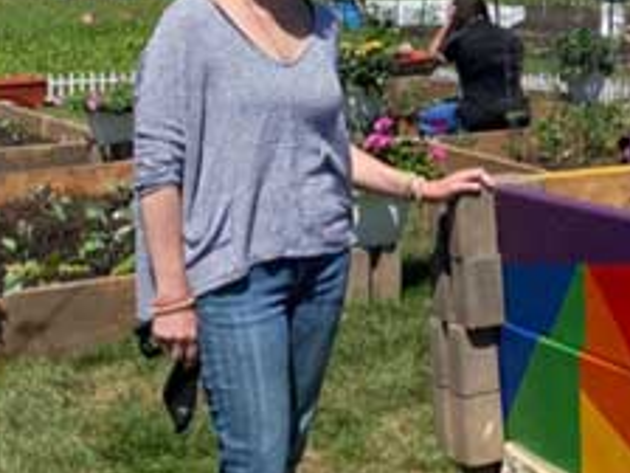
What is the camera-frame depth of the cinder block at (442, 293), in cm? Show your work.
Edge pixels: (440, 271), (445, 321)
Physical size parallel to the image plane ≈ 12.7 cm
Size in the image = √((445 − 440)² + (321 − 271)²) = 50 px
Focal length ≈ 1370 px
Distance = focal length × physical size ÷ size in the image = 1370 × 12.7 ÷ 50 = 348.0 cm
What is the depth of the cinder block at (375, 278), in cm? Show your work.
Edge pixels: (381, 251), (381, 303)
Physical size parallel to the image plane ≈ 24.1 cm
Size in the image = 303 − 251 = 52 px
Distance = focal length × physical size ÷ size in the image = 1370 × 24.1 ÷ 52 = 634.9 cm
